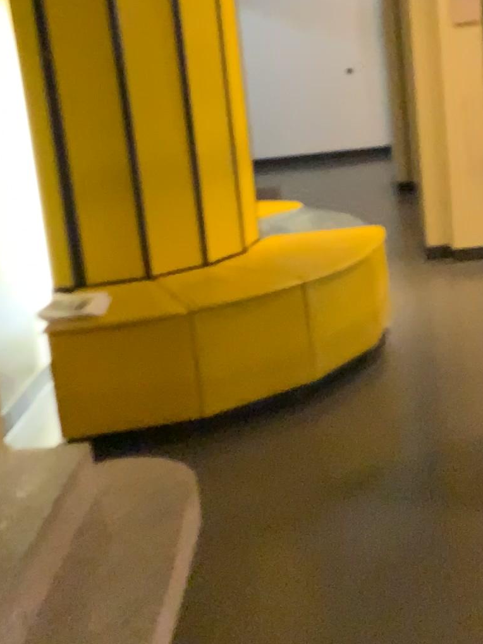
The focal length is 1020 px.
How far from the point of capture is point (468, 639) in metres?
2.47

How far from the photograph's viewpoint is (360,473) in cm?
343

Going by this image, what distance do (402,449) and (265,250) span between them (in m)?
1.18

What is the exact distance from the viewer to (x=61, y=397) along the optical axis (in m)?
3.72

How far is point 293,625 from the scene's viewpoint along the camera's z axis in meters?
2.62

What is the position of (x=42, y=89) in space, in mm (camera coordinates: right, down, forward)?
(-799, -929, 4031)

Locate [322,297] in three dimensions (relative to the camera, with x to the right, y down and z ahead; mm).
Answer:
(324, -97, 4121)

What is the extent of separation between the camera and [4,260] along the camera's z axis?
419 centimetres

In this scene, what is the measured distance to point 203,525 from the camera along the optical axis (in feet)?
10.5

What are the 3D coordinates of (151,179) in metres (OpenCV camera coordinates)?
(-0.38, -0.60, 4.25)

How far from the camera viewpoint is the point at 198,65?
4318mm

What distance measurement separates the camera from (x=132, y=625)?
2.44 meters

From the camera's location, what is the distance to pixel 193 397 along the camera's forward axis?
12.6 feet
